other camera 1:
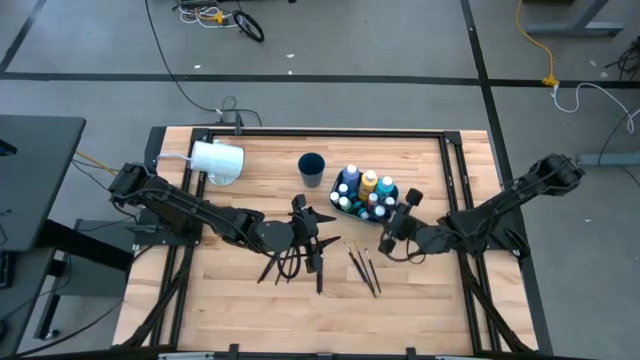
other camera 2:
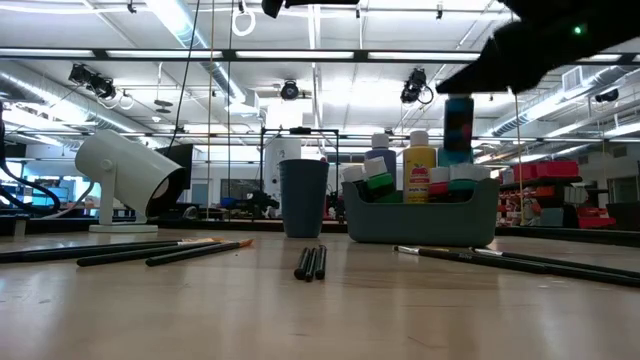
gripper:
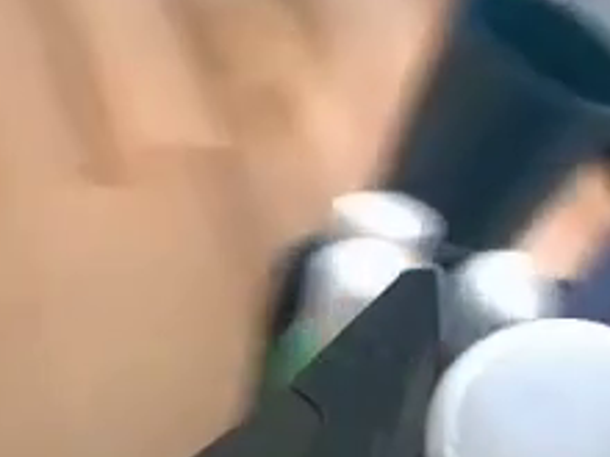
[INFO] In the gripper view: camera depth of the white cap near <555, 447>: 8.0 centimeters
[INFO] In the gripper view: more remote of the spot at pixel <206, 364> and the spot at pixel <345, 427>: the spot at pixel <206, 364>
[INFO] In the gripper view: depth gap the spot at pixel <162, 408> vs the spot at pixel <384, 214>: 6.1 centimeters
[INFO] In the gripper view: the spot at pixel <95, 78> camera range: 43.1 centimeters
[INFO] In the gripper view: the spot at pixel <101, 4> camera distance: 47.8 centimeters
